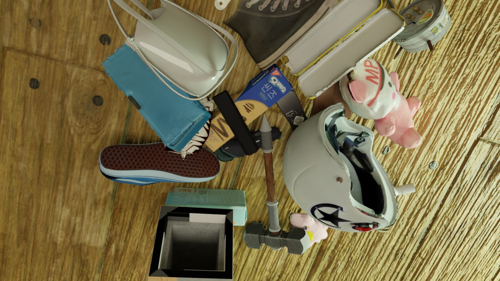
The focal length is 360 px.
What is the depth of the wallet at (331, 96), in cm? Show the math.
Opposite edges: (310, 114), (351, 114)
Real size: about 8.5 cm
Apparent size = 351 - 310 = 41 px
Distance from the camera = focal length * real size / apparent size = 360 * 8.5 / 41 = 74.6 cm
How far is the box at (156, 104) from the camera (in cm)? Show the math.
Opposite edges: (115, 51), (194, 136)
Real size: about 20.4 cm
Apparent size = sqrt((194 - 115)^2 + (136 - 51)^2) = 116 px
Distance from the camera = focal length * real size / apparent size = 360 * 20.4 / 116 = 63.3 cm
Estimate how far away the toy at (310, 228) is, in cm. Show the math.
Opposite edges: (294, 212), (318, 242)
Real size: about 9.0 cm
Apparent size = sqrt((318 - 294)^2 + (242 - 212)^2) = 38 px
Distance from the camera = focal length * real size / apparent size = 360 * 9.0 / 38 = 85.3 cm
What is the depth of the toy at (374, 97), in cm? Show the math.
Opposite edges: (340, 79), (420, 142)
Real size: about 19.9 cm
Apparent size = sqrt((420 - 340)^2 + (142 - 79)^2) = 102 px
Distance from the camera = focal length * real size / apparent size = 360 * 19.9 / 102 = 70.2 cm
